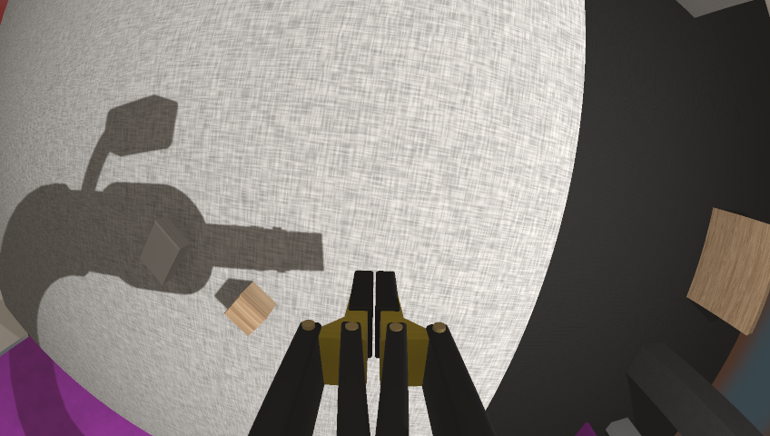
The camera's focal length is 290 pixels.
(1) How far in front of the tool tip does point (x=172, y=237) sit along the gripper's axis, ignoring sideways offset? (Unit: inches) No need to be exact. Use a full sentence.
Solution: The approach-axis offset between the TCP and point (x=172, y=237) is 2 in.
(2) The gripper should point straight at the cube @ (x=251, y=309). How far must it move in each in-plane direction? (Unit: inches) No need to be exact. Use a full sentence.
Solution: Getting the TCP in line with the cube @ (x=251, y=309) takes 3 in to the left and 1 in down.
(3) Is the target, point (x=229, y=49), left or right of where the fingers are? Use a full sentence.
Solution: In the photo, point (x=229, y=49) is found to the left of the gripper.
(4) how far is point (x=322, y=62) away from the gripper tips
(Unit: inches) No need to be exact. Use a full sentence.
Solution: The gap from the gripper tips to point (x=322, y=62) is around 6 in.
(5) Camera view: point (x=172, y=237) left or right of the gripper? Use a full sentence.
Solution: Measured against the claw, point (x=172, y=237) lies left.
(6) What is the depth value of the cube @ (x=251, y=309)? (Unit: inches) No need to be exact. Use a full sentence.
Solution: The distance from the camera to the cube @ (x=251, y=309) is 7 in.
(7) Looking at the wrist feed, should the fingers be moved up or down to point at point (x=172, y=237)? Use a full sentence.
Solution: For the jaws to point directly at point (x=172, y=237), the camera frame direction is up.
